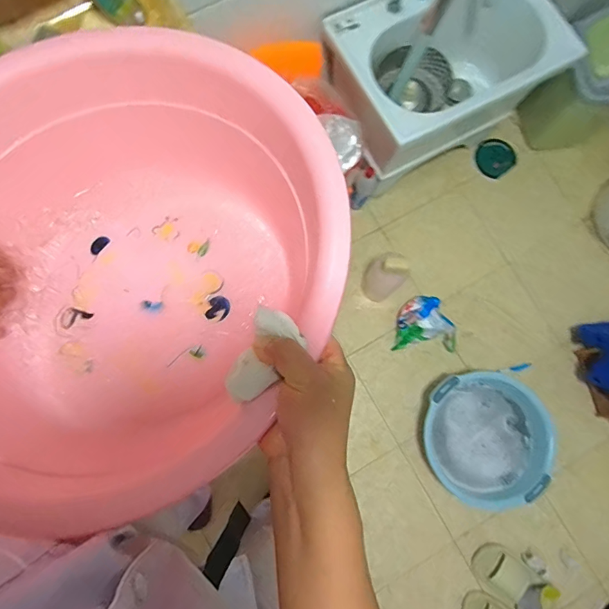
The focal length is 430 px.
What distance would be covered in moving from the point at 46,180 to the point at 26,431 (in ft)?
0.951

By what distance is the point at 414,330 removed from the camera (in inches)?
53.33

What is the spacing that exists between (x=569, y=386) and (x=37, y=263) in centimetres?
154.0

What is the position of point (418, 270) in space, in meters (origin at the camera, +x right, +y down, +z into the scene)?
(0.380, -0.114, 1.433)

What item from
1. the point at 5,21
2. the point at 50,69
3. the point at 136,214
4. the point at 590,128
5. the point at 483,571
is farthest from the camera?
the point at 590,128

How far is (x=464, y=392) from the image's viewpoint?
4.338 ft

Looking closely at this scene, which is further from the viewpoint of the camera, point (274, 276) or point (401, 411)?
point (401, 411)

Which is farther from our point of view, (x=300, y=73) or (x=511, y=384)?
(x=511, y=384)

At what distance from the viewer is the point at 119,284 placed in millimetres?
566

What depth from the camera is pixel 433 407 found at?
128.6 cm

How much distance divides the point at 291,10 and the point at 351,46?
17.5 centimetres

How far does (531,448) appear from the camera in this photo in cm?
126.7

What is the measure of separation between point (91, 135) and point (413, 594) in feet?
4.760

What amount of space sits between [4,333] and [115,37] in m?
0.355

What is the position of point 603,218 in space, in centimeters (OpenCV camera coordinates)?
(101.9, -29.3, 146.8)

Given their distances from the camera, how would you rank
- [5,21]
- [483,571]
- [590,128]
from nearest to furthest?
[5,21] < [483,571] < [590,128]

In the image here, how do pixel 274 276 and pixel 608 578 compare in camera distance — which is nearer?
pixel 274 276

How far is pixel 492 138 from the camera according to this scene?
1.520 metres

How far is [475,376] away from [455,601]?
0.666m

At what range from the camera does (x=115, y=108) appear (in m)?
0.507

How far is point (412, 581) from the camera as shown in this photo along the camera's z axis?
1.298 meters

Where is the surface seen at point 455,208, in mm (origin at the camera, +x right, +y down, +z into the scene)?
(541, -344, 1545)

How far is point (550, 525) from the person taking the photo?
1.361m
